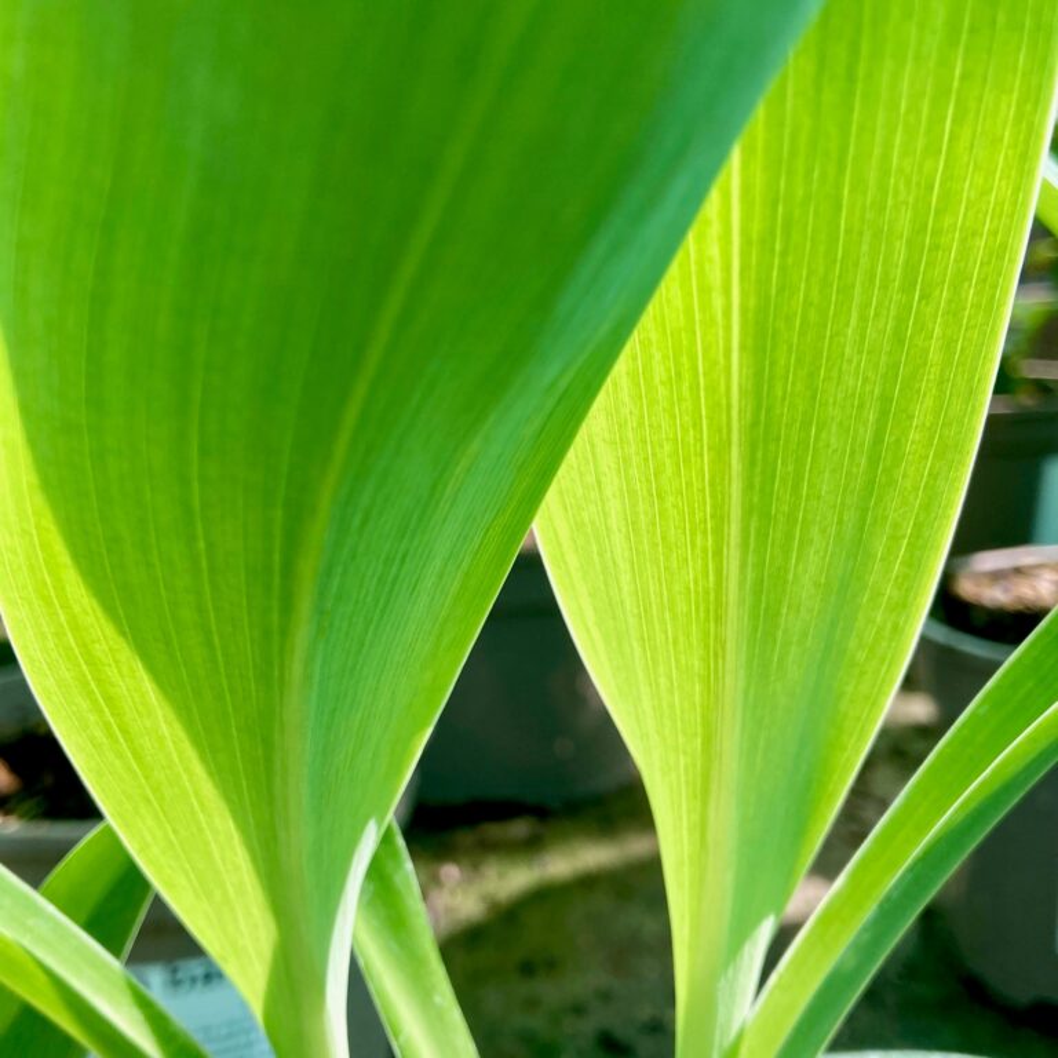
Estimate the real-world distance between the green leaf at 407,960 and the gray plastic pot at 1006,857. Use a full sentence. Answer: The gray plastic pot at 1006,857 lies at a distance from the green leaf at 407,960 of about 0.374 m.
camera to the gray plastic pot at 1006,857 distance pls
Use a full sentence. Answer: The distance from the camera to the gray plastic pot at 1006,857 is 0.754 m.
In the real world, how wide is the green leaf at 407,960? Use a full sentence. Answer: From the image, the width of the green leaf at 407,960 is estimated at 0.022 m.
